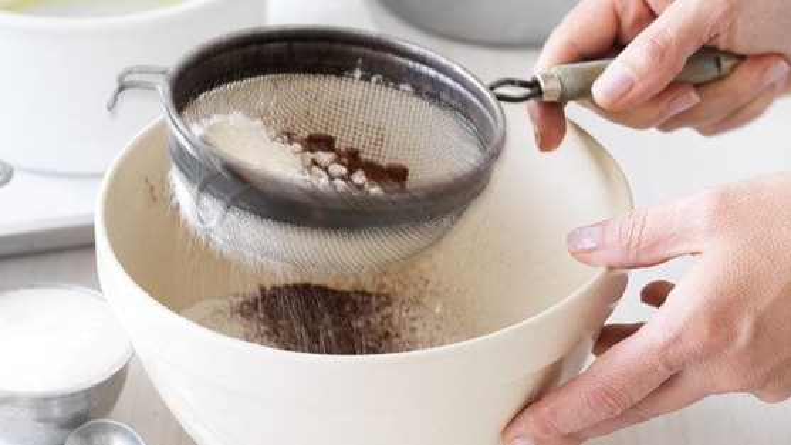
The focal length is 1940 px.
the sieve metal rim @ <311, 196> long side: 15.0 centimetres
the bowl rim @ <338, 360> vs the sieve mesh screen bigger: the bowl rim
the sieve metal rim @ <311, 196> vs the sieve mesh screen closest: the sieve metal rim
